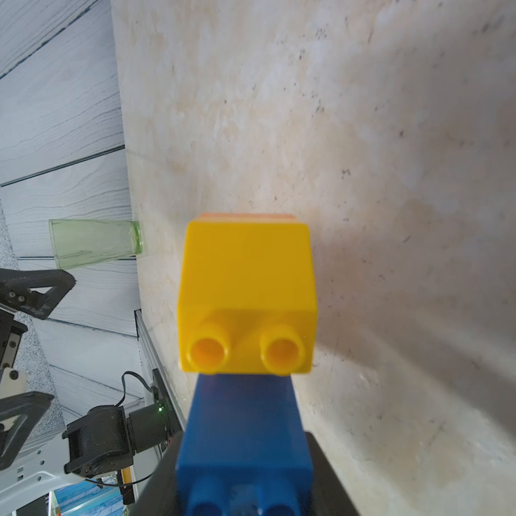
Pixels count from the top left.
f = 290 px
Tool tip up/down in camera frame to the yellow brick at (247, 303) ... up
camera range to the yellow brick at (247, 303) ... 76 mm
